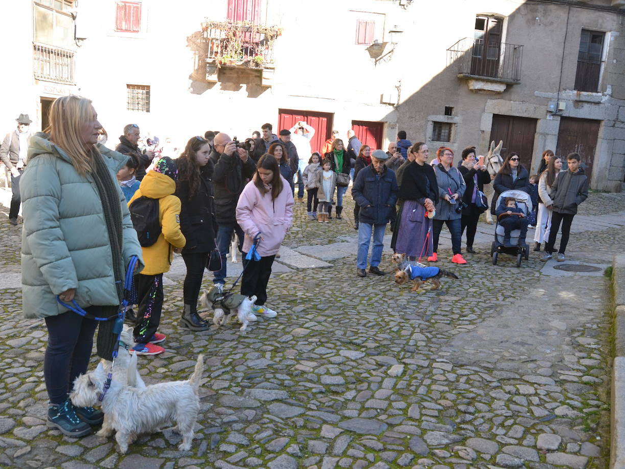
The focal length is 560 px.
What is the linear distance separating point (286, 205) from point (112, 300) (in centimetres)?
292

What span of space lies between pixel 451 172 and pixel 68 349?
667 centimetres

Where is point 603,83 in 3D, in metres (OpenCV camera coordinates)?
(10.87, -5.66, 21.03)

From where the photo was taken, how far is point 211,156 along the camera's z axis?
7056mm

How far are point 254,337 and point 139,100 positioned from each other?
14933mm

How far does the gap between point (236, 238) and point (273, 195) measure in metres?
2.79

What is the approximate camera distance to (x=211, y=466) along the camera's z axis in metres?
3.10

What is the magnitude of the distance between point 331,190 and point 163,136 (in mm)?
8508

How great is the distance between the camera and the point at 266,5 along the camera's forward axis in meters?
18.1

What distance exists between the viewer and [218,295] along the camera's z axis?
536 centimetres

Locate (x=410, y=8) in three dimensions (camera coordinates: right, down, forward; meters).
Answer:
(3.31, -7.64, 18.95)

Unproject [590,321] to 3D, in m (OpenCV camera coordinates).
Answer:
(2.93, 0.92, 5.92)

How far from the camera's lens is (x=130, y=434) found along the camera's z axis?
3187 mm

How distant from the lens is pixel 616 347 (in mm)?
4811

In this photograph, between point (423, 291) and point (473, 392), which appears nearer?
point (473, 392)

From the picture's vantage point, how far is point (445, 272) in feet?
24.0

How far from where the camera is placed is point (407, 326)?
223 inches

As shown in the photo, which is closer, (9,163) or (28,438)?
(28,438)

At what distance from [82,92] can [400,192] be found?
1389 centimetres

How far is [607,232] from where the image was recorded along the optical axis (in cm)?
1270

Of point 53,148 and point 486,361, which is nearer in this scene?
point 53,148

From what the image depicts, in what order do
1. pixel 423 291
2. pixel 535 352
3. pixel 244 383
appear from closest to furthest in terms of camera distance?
pixel 244 383 < pixel 535 352 < pixel 423 291

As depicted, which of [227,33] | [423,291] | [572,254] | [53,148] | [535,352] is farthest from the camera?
[227,33]
